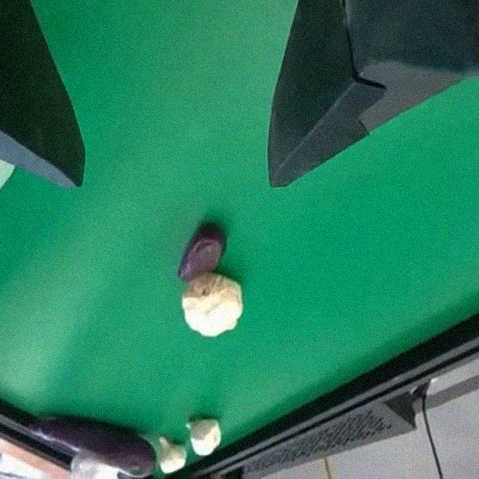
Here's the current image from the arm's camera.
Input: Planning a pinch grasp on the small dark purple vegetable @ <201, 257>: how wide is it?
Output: 2.5cm
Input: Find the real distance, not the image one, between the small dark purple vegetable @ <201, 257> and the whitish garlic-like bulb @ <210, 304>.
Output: 3.5cm
